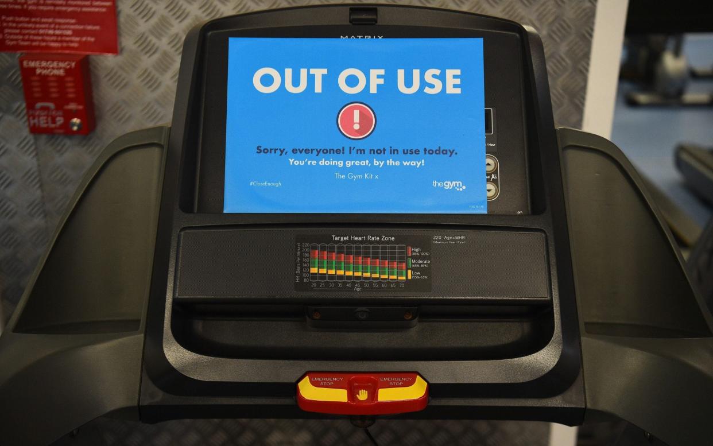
Prompt: Does a 30 cm opening suffice to grasp the black console bezel @ (447, 380) across its width? Yes or no?
Response: no

Prompt: how wide would u say the treadmill console @ (362, 206) is
(in centimeters)
Response: Somewhere near 47.1 cm.

Prompt: How much does the target heart rate zone chart @ (364, 266) measure along its longest side (centimeters)?
Response: My estimate is 14.8 cm.

Prompt: Camera-to-red emergency stop housing @ (361, 393) range (centimeters)?
Response: Depth: 105.9 cm.

Prompt: Estimate the actual length of the red emergency stop housing @ (361, 393). (in centimeters)
Response: That's around 14.3 cm.

Prompt: Find the distance between the black console bezel @ (447, 380) and the camera. (in centimeters)
Response: Roughly 106.8 cm from the viewpoint.

